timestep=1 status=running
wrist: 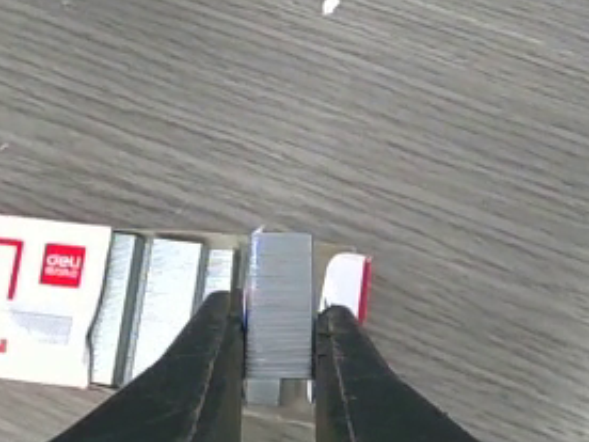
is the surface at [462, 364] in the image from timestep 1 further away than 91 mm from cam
Yes
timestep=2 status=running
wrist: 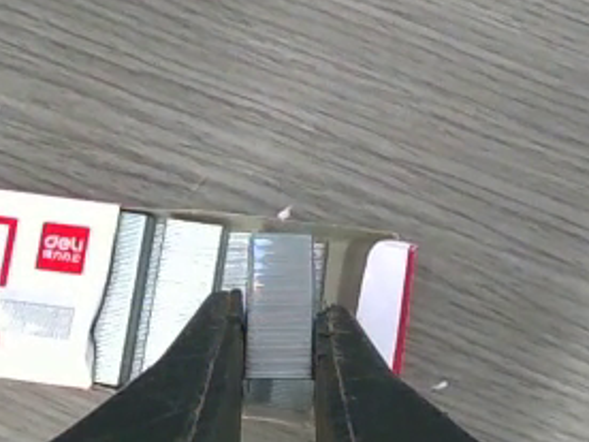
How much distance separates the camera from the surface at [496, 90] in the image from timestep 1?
Roughly 209 mm
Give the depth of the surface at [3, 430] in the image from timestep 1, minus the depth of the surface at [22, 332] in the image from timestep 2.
33 mm
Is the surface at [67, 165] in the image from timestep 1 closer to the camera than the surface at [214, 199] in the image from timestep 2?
No
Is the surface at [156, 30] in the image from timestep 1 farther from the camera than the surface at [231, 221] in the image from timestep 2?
Yes
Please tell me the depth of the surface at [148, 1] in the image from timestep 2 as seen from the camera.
Roughly 190 mm
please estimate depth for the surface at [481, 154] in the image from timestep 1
Roughly 206 mm
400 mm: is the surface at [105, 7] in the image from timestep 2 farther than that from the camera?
No
